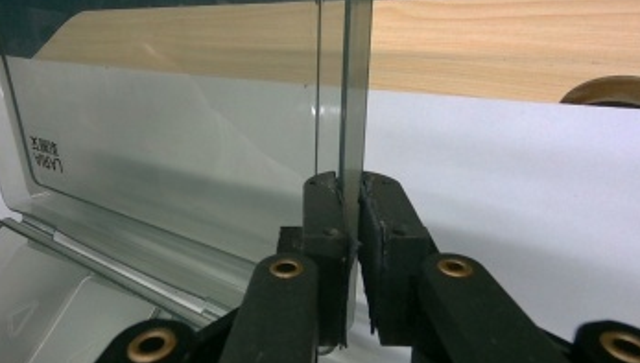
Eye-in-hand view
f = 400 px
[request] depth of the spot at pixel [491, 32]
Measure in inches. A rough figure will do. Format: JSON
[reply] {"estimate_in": 9}
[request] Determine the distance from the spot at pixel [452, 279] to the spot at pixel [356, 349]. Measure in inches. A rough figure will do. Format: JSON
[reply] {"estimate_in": 3}
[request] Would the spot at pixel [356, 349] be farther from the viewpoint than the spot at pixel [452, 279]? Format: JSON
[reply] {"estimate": true}
